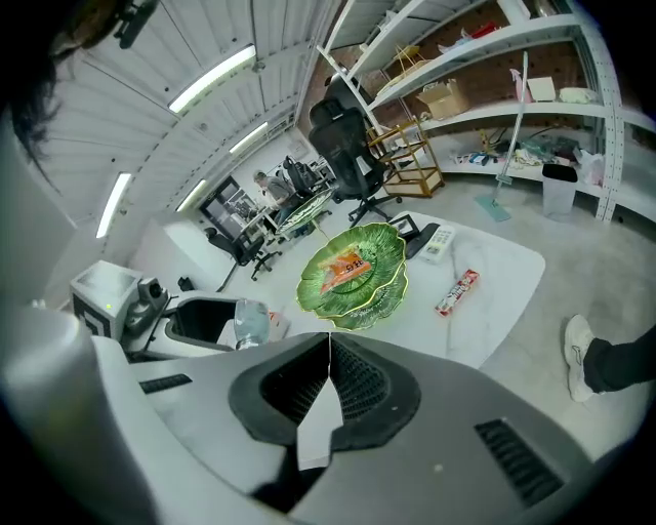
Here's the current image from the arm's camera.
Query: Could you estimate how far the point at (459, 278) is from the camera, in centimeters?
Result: 27.4 cm.
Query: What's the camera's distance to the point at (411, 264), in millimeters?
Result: 382 mm.
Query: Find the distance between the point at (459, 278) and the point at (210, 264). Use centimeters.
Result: 525.5 cm.
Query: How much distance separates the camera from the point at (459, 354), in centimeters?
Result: 18.6 cm.
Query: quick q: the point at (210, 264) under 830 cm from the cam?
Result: Yes.
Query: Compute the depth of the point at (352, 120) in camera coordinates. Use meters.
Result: 0.965 m.
